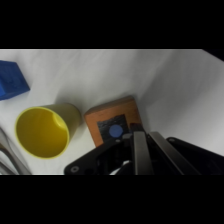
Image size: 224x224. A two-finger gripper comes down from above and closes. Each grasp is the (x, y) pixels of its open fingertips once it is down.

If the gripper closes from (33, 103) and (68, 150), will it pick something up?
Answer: Yes

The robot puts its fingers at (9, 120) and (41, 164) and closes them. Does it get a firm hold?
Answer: No

